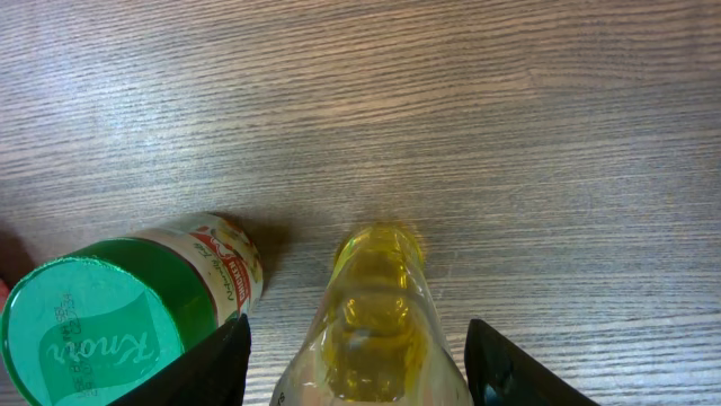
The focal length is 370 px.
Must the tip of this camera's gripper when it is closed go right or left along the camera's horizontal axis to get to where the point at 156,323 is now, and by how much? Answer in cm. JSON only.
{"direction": "left", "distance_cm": 6.6}

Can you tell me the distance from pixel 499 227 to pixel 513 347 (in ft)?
0.40

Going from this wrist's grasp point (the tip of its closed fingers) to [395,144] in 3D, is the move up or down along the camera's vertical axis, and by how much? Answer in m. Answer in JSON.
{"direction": "up", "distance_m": 0.064}

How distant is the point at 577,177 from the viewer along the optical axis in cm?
18.1

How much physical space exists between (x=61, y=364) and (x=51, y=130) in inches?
5.49

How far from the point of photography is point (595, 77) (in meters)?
0.17

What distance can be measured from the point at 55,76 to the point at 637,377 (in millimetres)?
352

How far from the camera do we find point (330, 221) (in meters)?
0.20

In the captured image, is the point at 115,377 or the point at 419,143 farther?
the point at 419,143

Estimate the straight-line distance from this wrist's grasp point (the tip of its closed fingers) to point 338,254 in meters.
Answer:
0.10

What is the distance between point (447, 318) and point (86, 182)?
0.701 feet

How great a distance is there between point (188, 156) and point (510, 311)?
191mm

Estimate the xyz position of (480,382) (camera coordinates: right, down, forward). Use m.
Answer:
(0.028, 0.041, 0.083)

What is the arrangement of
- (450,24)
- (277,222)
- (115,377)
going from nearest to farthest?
(115,377) < (450,24) < (277,222)

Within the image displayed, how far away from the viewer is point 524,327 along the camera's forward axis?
19.4cm

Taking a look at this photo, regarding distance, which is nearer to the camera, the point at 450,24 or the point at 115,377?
the point at 115,377

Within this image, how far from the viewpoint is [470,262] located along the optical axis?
0.19 meters

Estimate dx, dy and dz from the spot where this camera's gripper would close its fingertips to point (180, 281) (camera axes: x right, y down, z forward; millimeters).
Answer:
(-62, -7, 35)

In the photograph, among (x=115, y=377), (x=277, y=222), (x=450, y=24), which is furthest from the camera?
(x=277, y=222)

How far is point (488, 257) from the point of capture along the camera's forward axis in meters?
0.19

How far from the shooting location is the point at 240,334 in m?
0.09

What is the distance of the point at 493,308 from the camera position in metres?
0.19

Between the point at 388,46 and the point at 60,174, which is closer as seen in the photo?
the point at 388,46

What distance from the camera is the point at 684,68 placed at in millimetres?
171

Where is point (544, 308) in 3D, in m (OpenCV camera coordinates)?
(0.099, 0.056, 0.192)

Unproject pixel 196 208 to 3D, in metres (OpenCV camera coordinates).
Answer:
(-0.088, 0.003, 0.200)

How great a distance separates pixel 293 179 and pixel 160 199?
0.08 m
